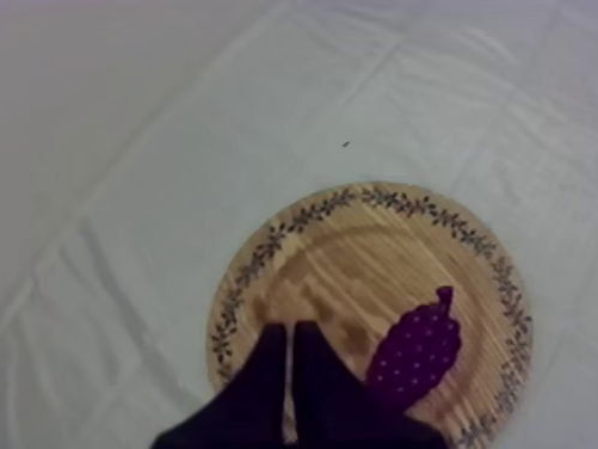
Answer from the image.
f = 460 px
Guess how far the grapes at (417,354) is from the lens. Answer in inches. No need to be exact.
It's 16 inches away.
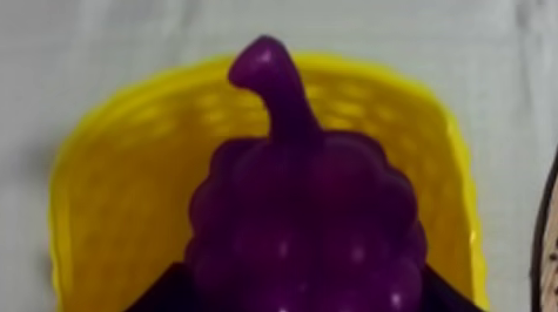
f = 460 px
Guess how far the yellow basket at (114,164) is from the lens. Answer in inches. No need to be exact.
It's 9 inches away.
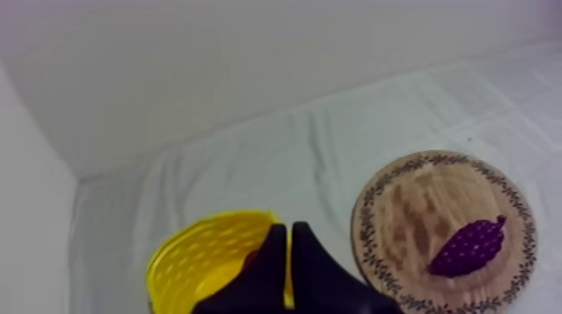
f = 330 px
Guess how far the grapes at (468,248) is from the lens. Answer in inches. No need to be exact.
It's 15 inches away.
